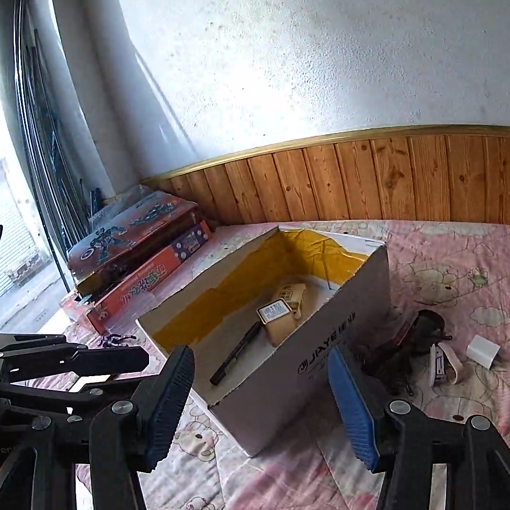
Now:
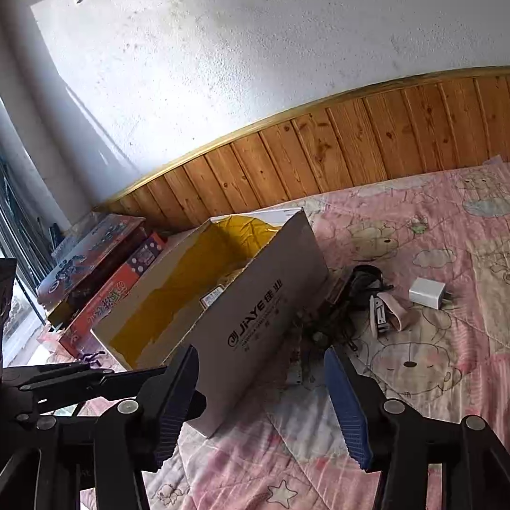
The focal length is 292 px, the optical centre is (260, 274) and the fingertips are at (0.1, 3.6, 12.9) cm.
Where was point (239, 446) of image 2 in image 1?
[286, 472]
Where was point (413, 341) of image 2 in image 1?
[464, 396]
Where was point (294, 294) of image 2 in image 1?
[359, 327]
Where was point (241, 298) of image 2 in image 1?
[320, 328]
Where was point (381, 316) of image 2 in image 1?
[440, 366]
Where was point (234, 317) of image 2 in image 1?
[309, 345]
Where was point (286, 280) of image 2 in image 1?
[358, 313]
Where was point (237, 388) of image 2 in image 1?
[289, 414]
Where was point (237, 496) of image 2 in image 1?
out of view
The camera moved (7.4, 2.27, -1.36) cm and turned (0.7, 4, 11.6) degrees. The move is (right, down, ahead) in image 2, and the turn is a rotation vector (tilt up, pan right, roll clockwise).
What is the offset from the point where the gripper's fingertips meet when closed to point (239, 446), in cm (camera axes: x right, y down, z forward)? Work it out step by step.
In image 1: (286, 472)
Lens distortion: too large to triangulate
Depth ~ 27.3 cm
Right of the camera ~ -2.3 cm
Down from the camera ~ 18.4 cm
From the fingertips = (right, down, depth) - fingertips = (-2.3, 18.4, 27.3) - (0.1, 3.6, 12.9) = (-2.4, 14.8, 14.4) cm
Would the fingertips close on that exact spot? no
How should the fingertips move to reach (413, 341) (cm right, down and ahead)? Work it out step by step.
In image 1: (464, 396)
Lens distortion: too large to triangulate
Depth ~ 28.9 cm
Right of the camera ~ 17.2 cm
Down from the camera ~ 7.5 cm
From the fingertips = (right, down, depth) - fingertips = (17.2, 7.5, 28.9) - (0.1, 3.6, 12.9) = (17.1, 3.9, 16.0) cm
Would the fingertips close on that exact spot? no
